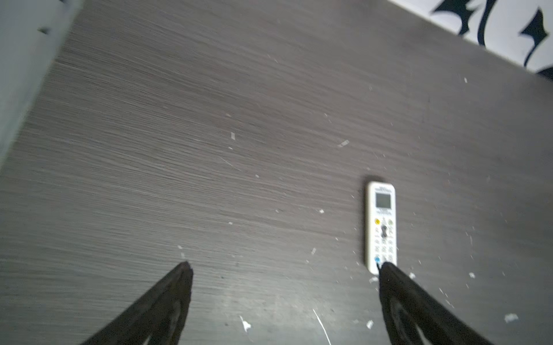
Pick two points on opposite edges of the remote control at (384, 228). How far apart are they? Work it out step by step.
Physical size ≈ 5.0 cm
Edges: (365, 228), (396, 228)
Size in the image = 396 - 365 = 31 px
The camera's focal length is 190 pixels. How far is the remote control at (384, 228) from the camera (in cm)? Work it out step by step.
Depth = focal length × physical size / size in the image = 190 × 5.0 / 31 = 30.6 cm
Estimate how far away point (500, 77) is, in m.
0.47
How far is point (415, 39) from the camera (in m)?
0.42
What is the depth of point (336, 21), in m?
0.37
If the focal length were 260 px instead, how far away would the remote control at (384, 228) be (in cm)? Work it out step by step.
Depth = focal length × physical size / size in the image = 260 × 5.0 / 31 = 41.9 cm
